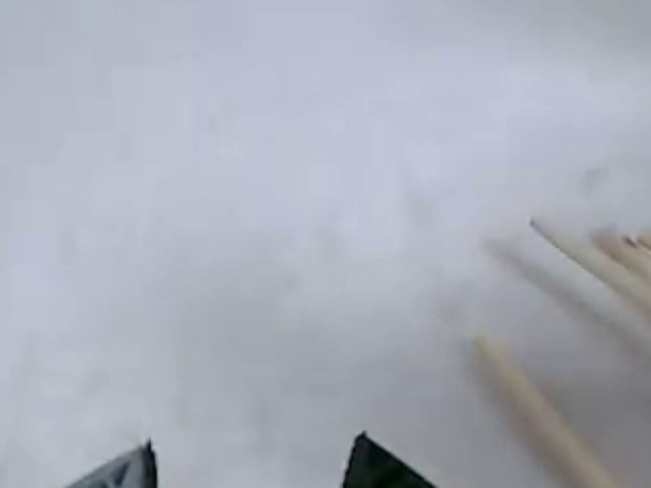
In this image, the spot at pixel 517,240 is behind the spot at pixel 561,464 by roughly 35 mm.
